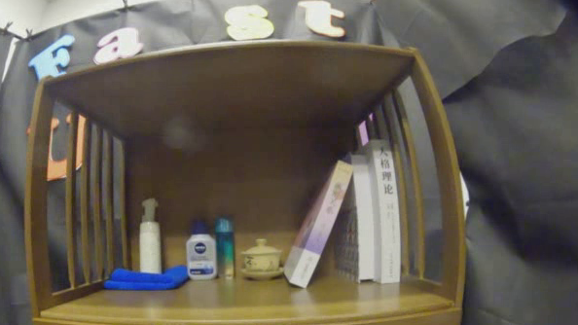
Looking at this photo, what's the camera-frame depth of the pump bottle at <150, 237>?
It's about 0.620 m away.
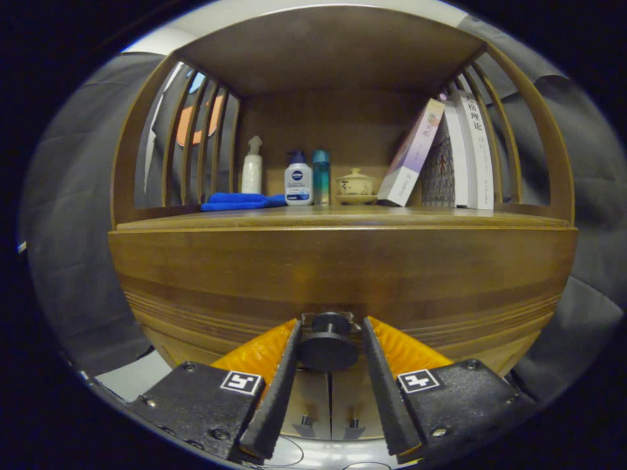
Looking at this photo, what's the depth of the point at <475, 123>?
It's about 0.229 m away.
